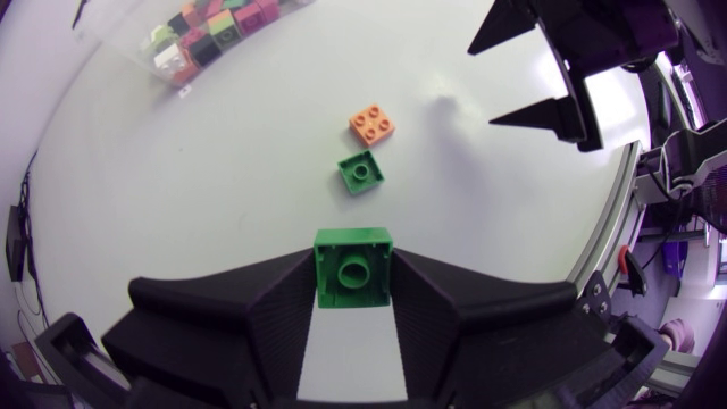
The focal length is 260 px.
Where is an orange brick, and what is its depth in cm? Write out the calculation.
Pixel: (372, 125)
Opposite edges: (360, 111), (382, 139)
Apparent size = sqrt((382 - 360)**2 + (139 - 111)**2) = 36 px
Actual size ~ 3.3 cm
Depth = focal length * actual size / apparent size = 260 * 3.3 / 36 = 23.8 cm
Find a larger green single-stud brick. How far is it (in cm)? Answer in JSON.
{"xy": [352, 250], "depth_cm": 10.4}
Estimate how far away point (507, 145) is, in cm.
25.2
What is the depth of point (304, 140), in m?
0.250
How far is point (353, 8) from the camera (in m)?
0.280
